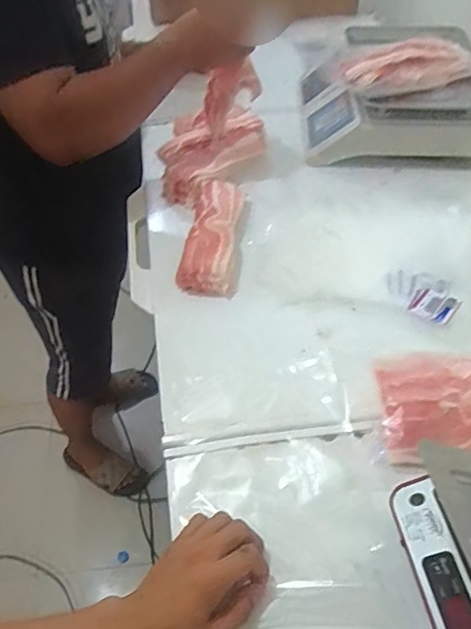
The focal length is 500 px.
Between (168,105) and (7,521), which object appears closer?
(168,105)

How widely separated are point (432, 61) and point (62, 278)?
0.896 meters

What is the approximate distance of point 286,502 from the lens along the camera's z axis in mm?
534

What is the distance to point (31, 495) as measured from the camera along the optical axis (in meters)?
1.586

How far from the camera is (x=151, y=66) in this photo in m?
0.837

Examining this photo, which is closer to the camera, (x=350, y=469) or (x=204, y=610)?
(x=204, y=610)

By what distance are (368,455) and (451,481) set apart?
0.474 feet

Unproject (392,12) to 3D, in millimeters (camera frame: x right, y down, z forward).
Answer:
(521, -1004, 1798)

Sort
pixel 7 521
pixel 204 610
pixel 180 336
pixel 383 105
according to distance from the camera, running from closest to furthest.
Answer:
pixel 204 610 < pixel 180 336 < pixel 383 105 < pixel 7 521

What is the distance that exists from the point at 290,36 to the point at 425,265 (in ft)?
2.467

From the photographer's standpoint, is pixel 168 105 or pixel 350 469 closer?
pixel 350 469

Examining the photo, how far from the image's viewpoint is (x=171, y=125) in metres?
1.042

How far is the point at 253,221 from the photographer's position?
0.812 m

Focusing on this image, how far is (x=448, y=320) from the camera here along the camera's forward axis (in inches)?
27.79

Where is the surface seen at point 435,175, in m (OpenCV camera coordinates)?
(0.345, -0.238, 0.913)

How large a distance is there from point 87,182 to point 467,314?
766 mm

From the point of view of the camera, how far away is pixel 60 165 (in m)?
0.992

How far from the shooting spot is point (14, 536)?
153.4cm

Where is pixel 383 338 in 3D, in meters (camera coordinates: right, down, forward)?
(0.195, 0.033, 0.680)

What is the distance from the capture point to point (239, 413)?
60.7 centimetres

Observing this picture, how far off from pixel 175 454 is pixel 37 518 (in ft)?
4.092

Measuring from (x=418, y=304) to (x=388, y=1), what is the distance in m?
1.490

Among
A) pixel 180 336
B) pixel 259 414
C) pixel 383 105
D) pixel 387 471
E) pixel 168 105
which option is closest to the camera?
pixel 387 471
